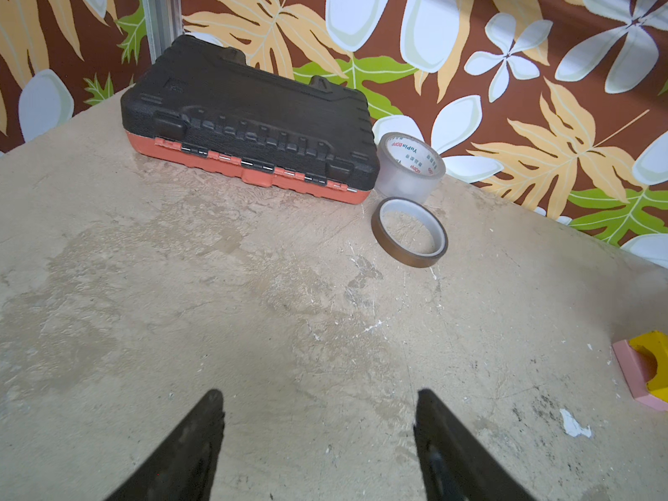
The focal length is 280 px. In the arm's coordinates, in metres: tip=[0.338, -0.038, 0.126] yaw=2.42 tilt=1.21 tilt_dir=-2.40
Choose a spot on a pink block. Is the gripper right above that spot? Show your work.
Pink block: pixel (635, 368)
Going straight down, the gripper lands at: (266, 461)
Error right in the image: about 0.379 m
Error up in the image: about 0.080 m
Image right, in the arm's axes = (cos(yaw), sin(yaw)) = (cos(2.42), sin(2.42)) = (-0.751, 0.661)
Image up, in the arm's axes = (-sin(yaw), cos(yaw)) = (-0.661, -0.751)
Move = error right * image right + error up * image up = 0.379 * (-0.751, 0.661) + 0.080 * (-0.661, -0.751) = (-0.338, 0.190) m
Goal = tip + move = (0.338, -0.038) + (-0.338, 0.190) = (0.000, 0.152) m
Length of the move = sqrt((-0.338)^2 + 0.190^2) = 0.388 m
Lined up (within 0.02 m)? 0.388 >= 0.02, so no
